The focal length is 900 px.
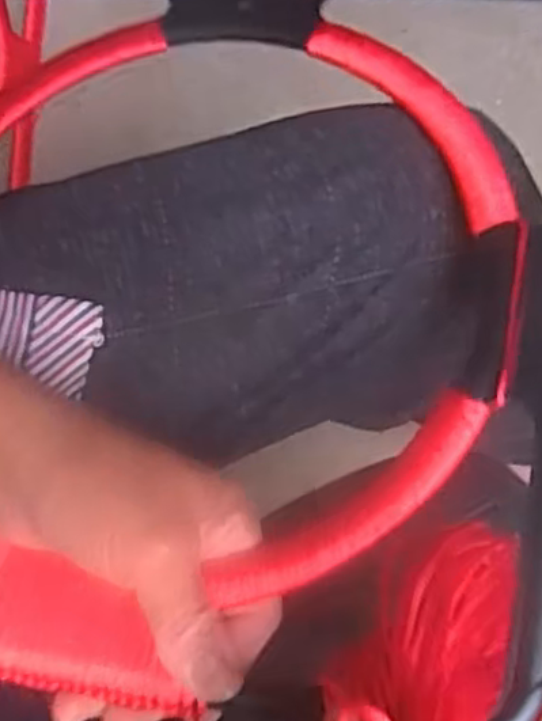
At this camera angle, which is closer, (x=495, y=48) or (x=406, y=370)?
(x=406, y=370)

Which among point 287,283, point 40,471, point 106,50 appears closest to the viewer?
point 40,471

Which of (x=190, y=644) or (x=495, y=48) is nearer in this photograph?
(x=190, y=644)

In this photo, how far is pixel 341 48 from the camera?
1.319 ft

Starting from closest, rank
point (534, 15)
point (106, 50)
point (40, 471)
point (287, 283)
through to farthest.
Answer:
point (40, 471) < point (287, 283) < point (106, 50) < point (534, 15)

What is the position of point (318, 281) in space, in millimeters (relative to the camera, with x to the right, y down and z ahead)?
(19, -32, 372)

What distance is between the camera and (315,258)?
372 millimetres

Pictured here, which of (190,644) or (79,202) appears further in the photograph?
(79,202)

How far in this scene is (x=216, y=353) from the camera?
1.263 ft

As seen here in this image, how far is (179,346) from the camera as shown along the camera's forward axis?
1.252 feet

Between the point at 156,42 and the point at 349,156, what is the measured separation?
0.113 metres

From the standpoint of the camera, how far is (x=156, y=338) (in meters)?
0.379

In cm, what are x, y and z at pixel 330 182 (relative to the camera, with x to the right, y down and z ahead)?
(2.4, -7.3, 37.7)

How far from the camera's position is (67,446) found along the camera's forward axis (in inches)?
11.69

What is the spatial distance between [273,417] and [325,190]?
10.8 cm

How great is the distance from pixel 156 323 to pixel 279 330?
51 mm

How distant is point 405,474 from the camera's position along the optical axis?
0.324 metres

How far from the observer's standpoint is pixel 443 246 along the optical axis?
0.374 metres

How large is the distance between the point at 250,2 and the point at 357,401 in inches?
7.44

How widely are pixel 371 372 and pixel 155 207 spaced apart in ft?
0.384

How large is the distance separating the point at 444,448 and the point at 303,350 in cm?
8.7

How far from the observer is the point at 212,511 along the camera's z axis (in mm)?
313

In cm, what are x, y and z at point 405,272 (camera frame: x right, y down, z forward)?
(5.5, -3.6, 37.3)
